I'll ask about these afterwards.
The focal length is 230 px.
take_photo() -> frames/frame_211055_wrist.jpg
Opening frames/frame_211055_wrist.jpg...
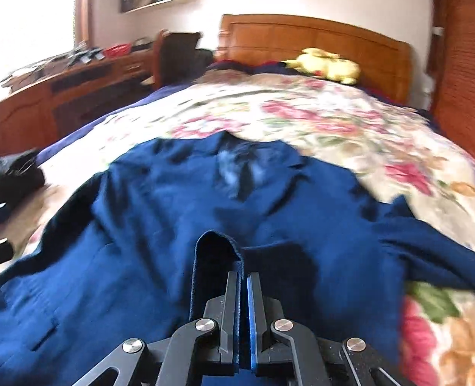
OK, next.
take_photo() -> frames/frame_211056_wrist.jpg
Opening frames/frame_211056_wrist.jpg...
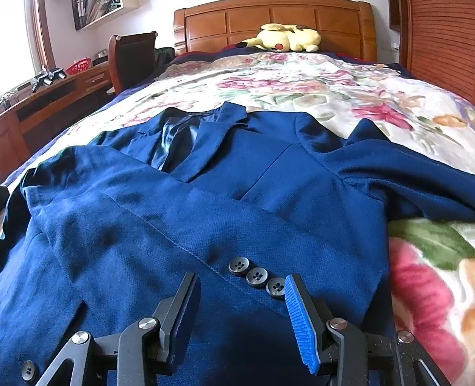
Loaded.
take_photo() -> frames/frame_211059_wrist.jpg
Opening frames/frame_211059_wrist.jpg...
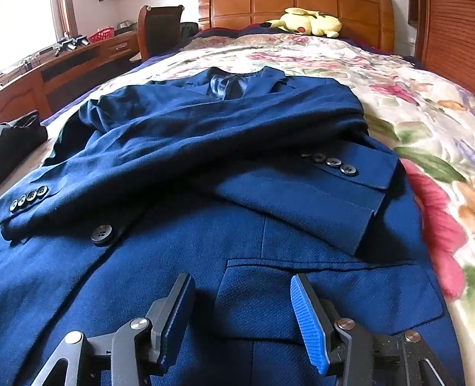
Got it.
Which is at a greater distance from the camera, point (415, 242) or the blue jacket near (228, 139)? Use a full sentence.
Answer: Measured from the camera, the farther of point (415, 242) and the blue jacket near (228, 139) is the blue jacket near (228, 139).
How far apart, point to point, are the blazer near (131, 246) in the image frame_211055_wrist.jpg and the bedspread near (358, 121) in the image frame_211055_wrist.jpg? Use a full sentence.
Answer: The distance of the blazer near (131, 246) in the image frame_211055_wrist.jpg from the bedspread near (358, 121) in the image frame_211055_wrist.jpg is about 80.5 cm.
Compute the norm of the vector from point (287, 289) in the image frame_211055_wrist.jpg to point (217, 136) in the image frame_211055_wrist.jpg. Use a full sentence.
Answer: The 3D distance between point (287, 289) in the image frame_211055_wrist.jpg and point (217, 136) in the image frame_211055_wrist.jpg comes to 36.2 cm.
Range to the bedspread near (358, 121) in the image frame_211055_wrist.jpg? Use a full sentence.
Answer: By my estimate, the bedspread near (358, 121) in the image frame_211055_wrist.jpg is 73.0 cm from the camera.
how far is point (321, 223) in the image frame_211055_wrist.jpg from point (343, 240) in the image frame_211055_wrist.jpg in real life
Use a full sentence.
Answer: The segment joining point (343, 240) in the image frame_211055_wrist.jpg and point (321, 223) in the image frame_211055_wrist.jpg has a length of 3.6 cm.
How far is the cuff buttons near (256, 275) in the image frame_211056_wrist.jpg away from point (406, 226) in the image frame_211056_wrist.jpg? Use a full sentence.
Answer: Between the cuff buttons near (256, 275) in the image frame_211056_wrist.jpg and point (406, 226) in the image frame_211056_wrist.jpg, the distance is 13.1 cm.
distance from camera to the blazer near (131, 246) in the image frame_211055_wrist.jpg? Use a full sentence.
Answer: Relative to the camera, the blazer near (131, 246) in the image frame_211055_wrist.jpg sits at a depth of 23.4 cm.
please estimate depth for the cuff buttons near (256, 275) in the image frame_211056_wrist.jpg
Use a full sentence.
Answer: Relative to the camera, the cuff buttons near (256, 275) in the image frame_211056_wrist.jpg sits at a depth of 12.6 cm.
